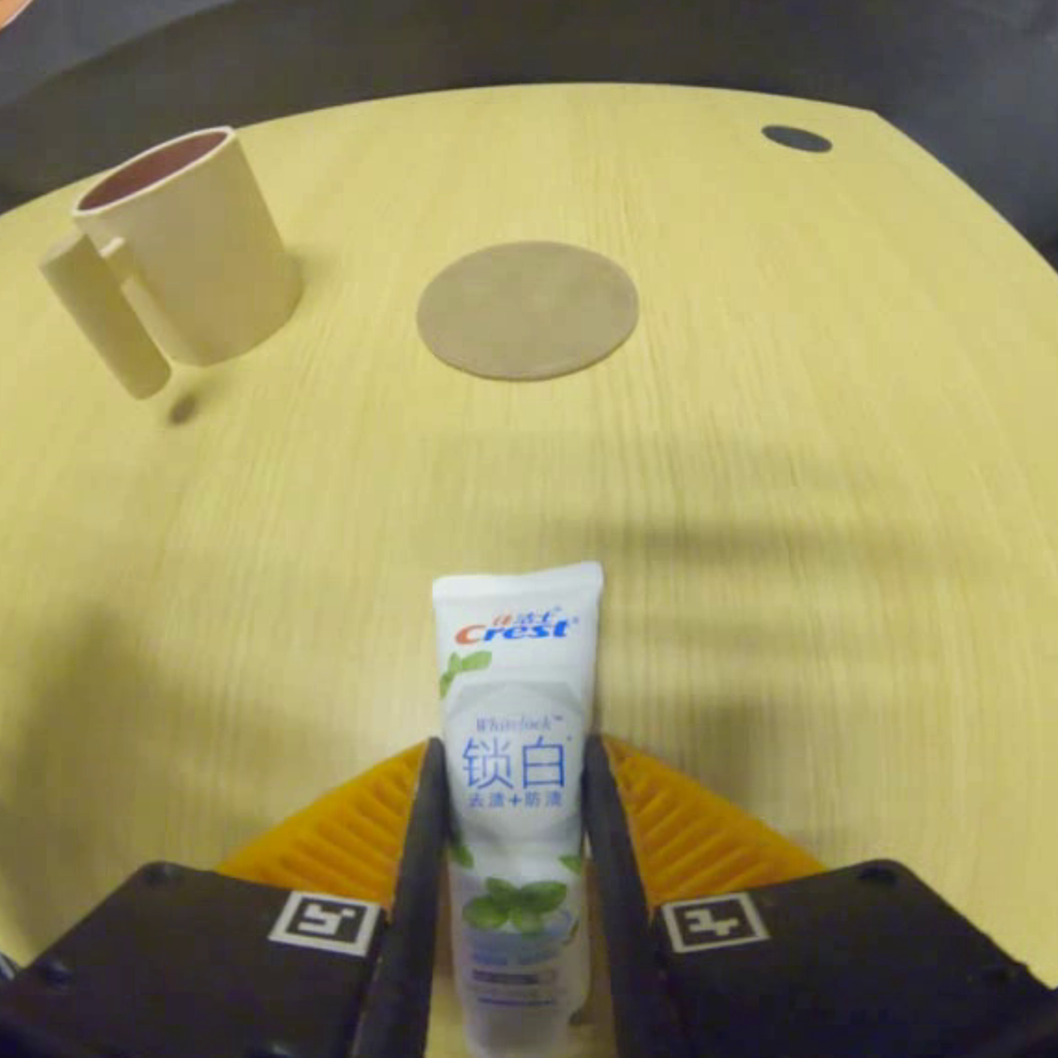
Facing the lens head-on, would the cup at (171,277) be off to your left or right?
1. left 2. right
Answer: 2.
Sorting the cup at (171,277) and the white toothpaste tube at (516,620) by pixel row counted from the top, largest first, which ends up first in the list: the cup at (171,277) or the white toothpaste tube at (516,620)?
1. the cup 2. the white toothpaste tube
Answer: 2.
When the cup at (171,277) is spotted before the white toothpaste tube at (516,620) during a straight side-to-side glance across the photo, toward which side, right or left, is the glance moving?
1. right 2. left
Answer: 1.
